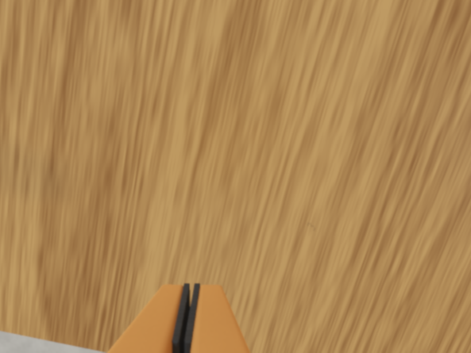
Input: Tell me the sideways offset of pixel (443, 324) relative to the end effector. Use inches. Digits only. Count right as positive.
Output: 3.4
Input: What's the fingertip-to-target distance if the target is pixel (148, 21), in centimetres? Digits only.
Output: 8.1
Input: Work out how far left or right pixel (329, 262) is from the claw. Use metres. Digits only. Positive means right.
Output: 0.043
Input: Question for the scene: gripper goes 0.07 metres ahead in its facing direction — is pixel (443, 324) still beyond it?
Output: nope
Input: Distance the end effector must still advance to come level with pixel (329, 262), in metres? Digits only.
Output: 0.042
